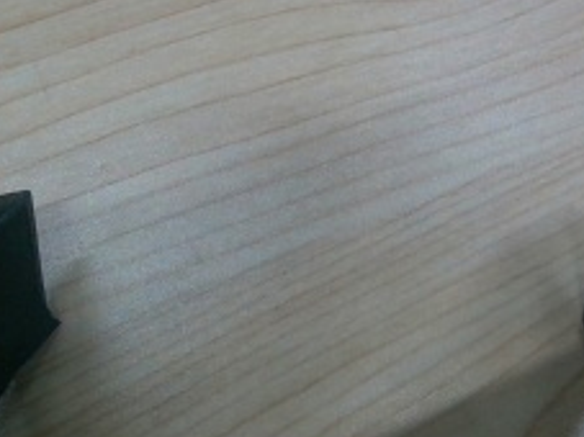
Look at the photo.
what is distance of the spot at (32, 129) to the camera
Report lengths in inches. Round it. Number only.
4
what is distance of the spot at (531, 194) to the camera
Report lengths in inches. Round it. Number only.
4
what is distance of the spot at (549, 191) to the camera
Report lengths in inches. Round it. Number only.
4
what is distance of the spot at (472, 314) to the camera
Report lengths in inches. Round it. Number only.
4
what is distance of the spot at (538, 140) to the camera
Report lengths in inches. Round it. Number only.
4
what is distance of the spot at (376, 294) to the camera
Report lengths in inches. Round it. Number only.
4
